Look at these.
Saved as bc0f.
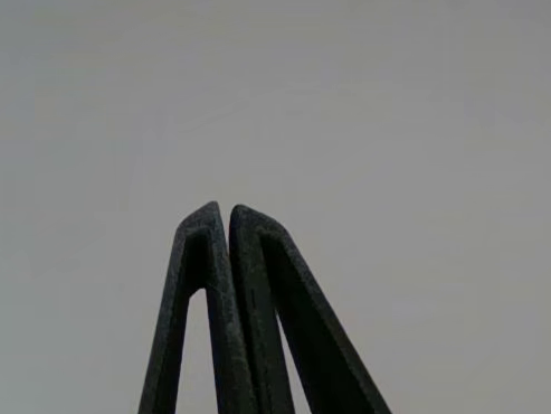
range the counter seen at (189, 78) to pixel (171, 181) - 6.5 centimetres
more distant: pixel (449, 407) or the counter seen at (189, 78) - the counter seen at (189, 78)
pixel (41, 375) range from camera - 26.4 centimetres
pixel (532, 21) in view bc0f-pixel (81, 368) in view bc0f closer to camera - pixel (81, 368) in view bc0f
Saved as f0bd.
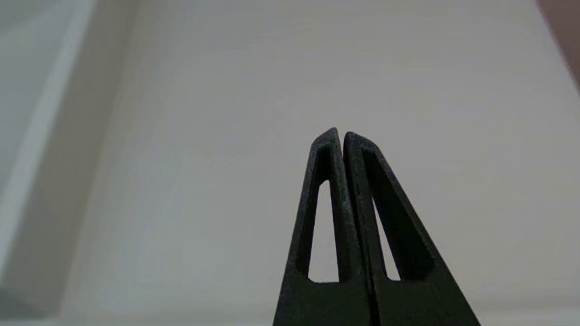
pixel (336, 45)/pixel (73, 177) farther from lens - pixel (336, 45)
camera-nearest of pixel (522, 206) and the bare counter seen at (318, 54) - pixel (522, 206)
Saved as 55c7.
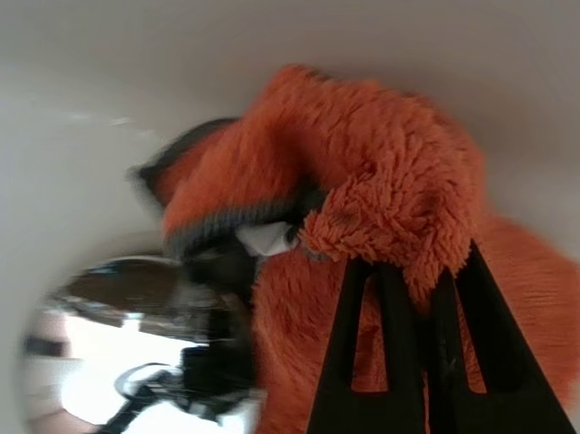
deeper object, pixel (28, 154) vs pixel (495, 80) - pixel (28, 154)
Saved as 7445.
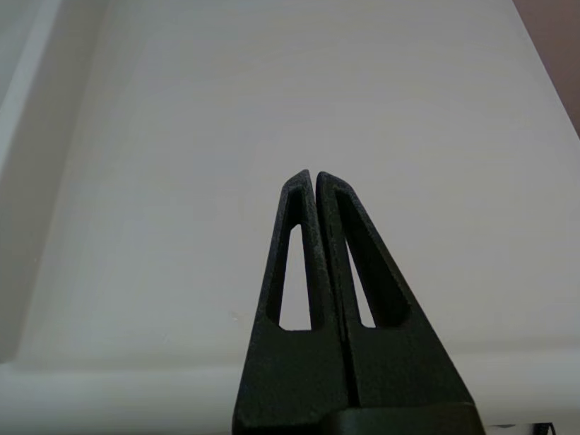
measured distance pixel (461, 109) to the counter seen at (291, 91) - 13.3 centimetres
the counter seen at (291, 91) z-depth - 35.8 centimetres
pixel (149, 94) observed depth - 35.4 centimetres
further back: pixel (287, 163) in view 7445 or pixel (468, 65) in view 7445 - pixel (468, 65) in view 7445
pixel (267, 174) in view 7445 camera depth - 31.8 centimetres
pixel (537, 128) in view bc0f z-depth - 36.7 centimetres
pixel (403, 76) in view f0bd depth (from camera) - 35.9 centimetres
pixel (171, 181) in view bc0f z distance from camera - 32.4 centimetres
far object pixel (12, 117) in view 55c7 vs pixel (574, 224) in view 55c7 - pixel (12, 117) in view 55c7
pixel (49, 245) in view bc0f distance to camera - 29.8 centimetres
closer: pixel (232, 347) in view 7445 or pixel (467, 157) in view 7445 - pixel (232, 347) in view 7445
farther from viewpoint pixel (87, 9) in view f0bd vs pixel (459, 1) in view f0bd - pixel (459, 1) in view f0bd
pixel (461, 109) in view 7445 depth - 35.0 centimetres
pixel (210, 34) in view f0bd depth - 39.4 centimetres
